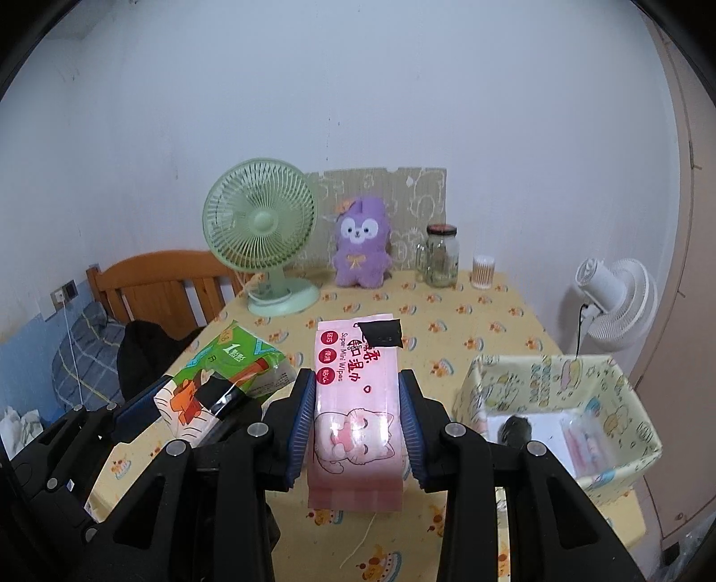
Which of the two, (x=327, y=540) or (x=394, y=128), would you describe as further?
(x=394, y=128)

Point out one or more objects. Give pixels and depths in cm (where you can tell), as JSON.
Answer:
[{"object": "white fan", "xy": [613, 305]}, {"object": "patterned fabric box", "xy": [555, 381], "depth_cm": 24.8}, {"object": "green pack", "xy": [223, 381], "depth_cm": 11.9}, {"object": "glass jar", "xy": [441, 260]}, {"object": "green fan", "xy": [262, 233], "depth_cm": 45.3}, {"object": "swab tub", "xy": [483, 271], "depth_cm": 60.6}]

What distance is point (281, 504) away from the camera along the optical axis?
22.6 cm

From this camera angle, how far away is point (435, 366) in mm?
404

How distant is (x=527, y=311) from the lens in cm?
51.3

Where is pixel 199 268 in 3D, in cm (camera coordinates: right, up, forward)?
(-50.5, 12.8, 78.5)

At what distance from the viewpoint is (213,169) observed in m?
0.658

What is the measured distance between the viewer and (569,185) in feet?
1.845

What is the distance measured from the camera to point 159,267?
79.8 cm

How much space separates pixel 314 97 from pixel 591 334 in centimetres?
100.9

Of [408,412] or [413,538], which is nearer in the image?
[408,412]

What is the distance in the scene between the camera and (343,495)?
9.3 centimetres

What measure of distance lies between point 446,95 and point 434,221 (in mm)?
354

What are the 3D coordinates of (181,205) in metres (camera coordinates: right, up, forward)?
(-0.560, 0.332, 0.714)

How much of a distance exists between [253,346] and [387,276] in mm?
612

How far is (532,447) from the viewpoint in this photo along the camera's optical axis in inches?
2.55

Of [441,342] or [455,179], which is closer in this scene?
[441,342]

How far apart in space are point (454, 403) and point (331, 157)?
24.58 inches
